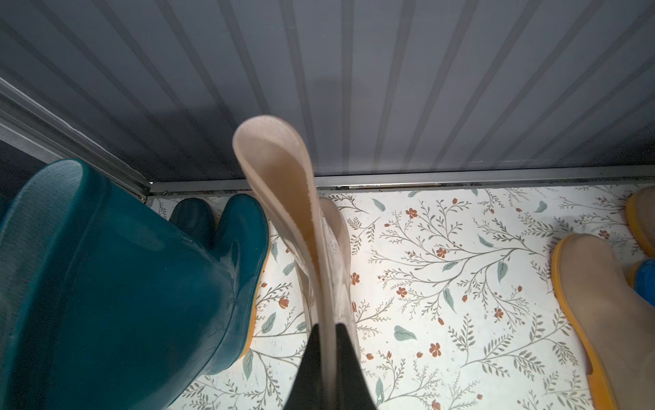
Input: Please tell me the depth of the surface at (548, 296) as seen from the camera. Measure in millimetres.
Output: about 337 mm
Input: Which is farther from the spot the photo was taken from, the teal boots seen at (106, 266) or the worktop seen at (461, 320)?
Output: the worktop
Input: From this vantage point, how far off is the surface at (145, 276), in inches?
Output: about 6.8 in
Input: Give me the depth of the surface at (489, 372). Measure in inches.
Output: about 12.1 in
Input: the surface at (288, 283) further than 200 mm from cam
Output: yes
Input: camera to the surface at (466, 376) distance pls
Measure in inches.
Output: about 12.1 in
